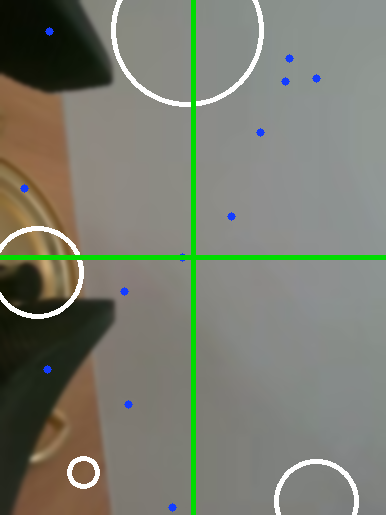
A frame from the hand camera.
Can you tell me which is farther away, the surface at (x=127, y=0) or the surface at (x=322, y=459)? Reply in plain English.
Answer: Between the surface at (x=322, y=459) and the surface at (x=127, y=0), the one that lies farther from the camera is the surface at (x=127, y=0).
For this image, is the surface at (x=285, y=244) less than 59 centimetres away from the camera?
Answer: yes
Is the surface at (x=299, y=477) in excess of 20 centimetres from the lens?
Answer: yes
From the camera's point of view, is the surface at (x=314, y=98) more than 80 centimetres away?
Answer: no
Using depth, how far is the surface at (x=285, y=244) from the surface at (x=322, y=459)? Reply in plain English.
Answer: distance from the surface at (x=285, y=244) to the surface at (x=322, y=459) is roughly 19.4 centimetres
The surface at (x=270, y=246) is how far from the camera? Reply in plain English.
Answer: From where the picture was taken, the surface at (x=270, y=246) is about 38.4 centimetres away.
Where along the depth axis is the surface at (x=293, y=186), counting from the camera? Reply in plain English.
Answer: Looking through the camera, the surface at (x=293, y=186) is about 37.4 centimetres away.
